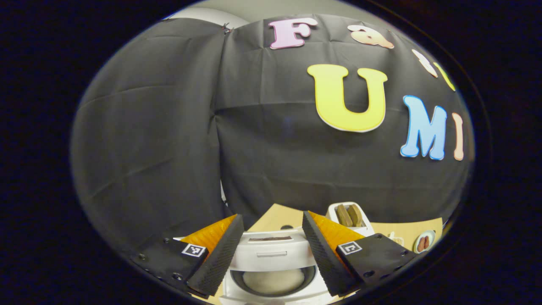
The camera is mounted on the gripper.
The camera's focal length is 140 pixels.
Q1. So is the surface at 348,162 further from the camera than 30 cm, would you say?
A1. yes

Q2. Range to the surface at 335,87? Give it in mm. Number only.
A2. 460

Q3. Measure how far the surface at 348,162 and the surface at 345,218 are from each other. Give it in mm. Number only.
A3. 283

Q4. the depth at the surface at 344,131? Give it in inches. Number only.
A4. 20.0

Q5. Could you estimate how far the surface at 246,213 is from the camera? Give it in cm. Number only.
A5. 88.8

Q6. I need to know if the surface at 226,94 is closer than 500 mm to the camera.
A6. no

